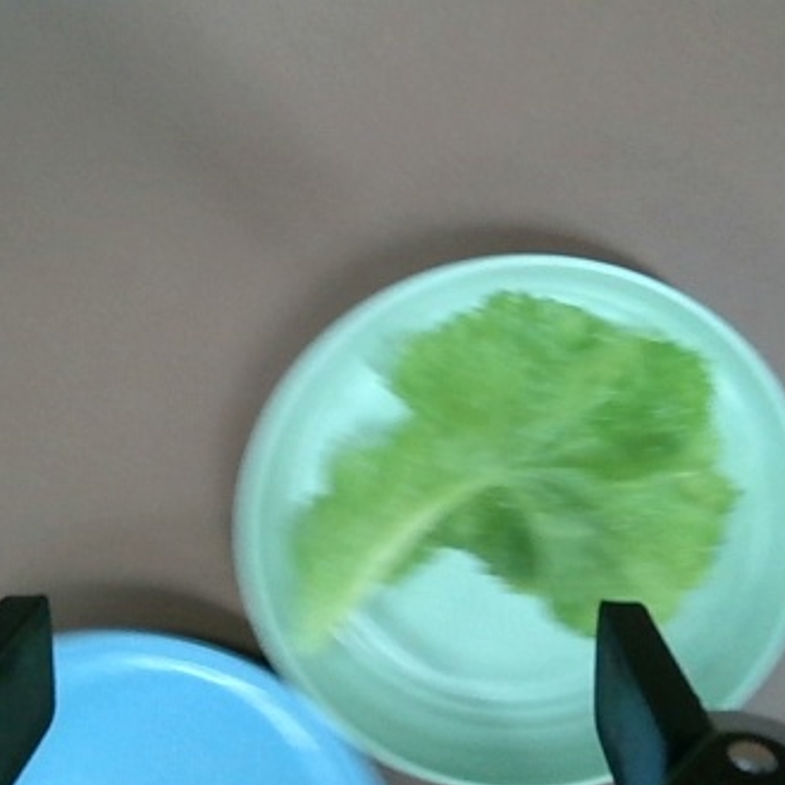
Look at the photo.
Q: Looking at the wrist feed, should the fingers be moved up or down to point at the pale mint green plate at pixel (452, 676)? Tell me briefly.
A: Needs to go down.
Q: What's the horizontal offset of the pale mint green plate from the tool tip in this view in cm? Tell me briefly.
A: 3.7 cm to the right, roughly.
Q: The lettuce closer than 7 cm to the fingertips?
A: Nope.
Q: find the forward offset of the pale mint green plate from the fingertips along the gripper's pointing direction
[cm] Tell me briefly.
A: Approx. 17.9 cm.
